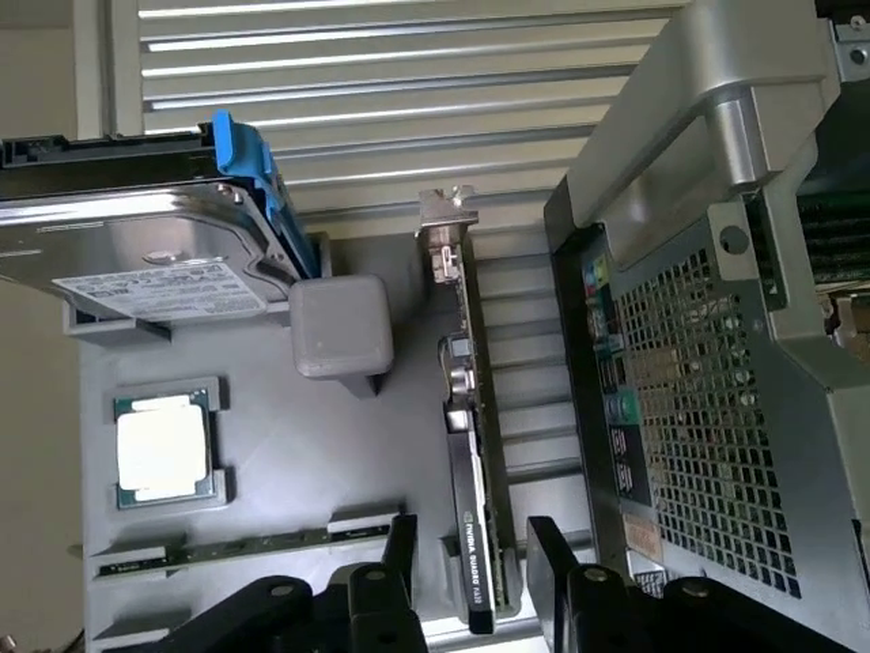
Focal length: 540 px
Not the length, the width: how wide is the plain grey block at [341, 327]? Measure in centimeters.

The width of the plain grey block at [341, 327] is 3 cm.

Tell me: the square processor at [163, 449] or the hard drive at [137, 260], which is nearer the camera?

Of the square processor at [163, 449] and the hard drive at [137, 260], the shallower in depth is the hard drive.

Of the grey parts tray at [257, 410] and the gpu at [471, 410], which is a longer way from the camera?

From the camera's viewpoint, the farther of the grey parts tray at [257, 410] and the gpu at [471, 410] is the grey parts tray.

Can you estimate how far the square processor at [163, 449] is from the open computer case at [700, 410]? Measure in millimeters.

In the real scene, the open computer case at [700, 410] and the square processor at [163, 449] are separated by 244 mm, point to point.

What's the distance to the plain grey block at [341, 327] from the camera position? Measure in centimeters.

Relative to the camera, the plain grey block at [341, 327] sits at a depth of 15 cm.

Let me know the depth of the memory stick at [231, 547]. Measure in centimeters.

Along the camera's viewing axis, the memory stick at [231, 547] is 26 cm out.

